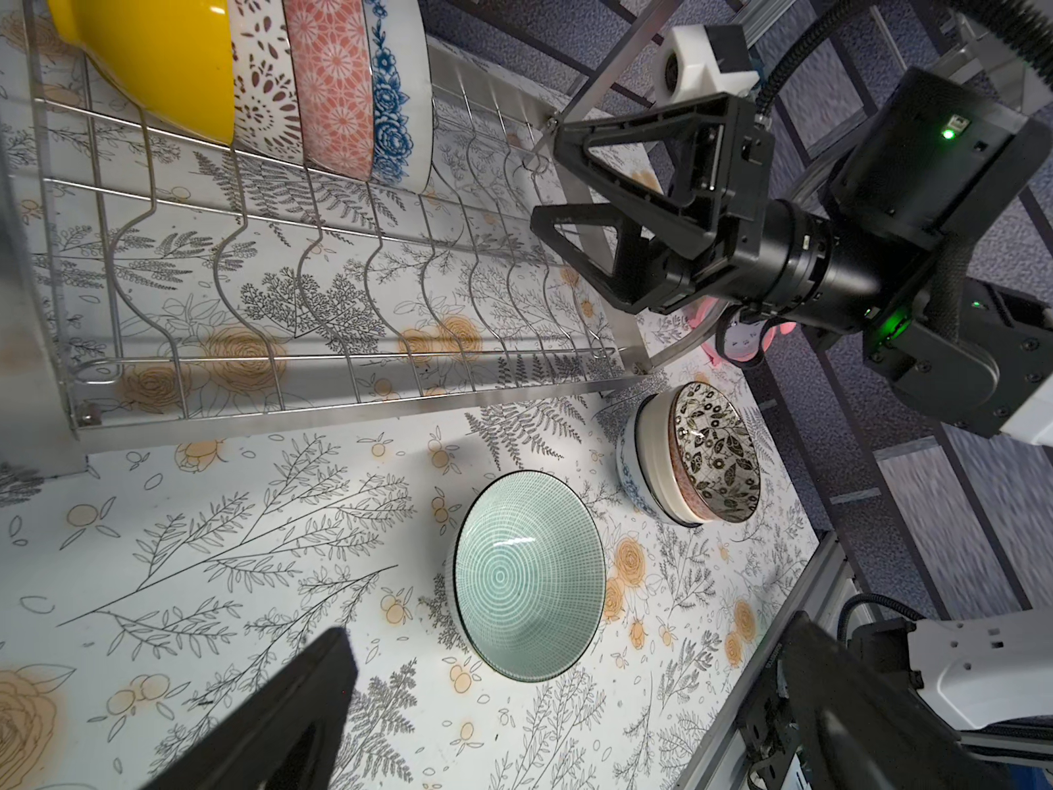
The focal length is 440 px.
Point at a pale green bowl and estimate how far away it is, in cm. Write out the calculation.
Position in the image: (526, 569)
Opposite edges: (454, 542), (601, 609)
Apparent size = √((601 − 454)² + (609 − 542)²) = 162 px
True size ≈ 10.5 cm
Distance = focal length × true size ÷ apparent size = 440 × 10.5 ÷ 162 = 28.5 cm
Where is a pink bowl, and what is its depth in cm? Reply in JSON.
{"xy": [319, 67], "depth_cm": 22.9}
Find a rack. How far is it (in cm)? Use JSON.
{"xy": [56, 418], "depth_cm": 15.2}
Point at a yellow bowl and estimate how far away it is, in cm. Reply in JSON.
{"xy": [157, 45], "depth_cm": 19.4}
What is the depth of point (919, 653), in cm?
38.5
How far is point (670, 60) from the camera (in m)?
0.253
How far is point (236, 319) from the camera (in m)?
0.262
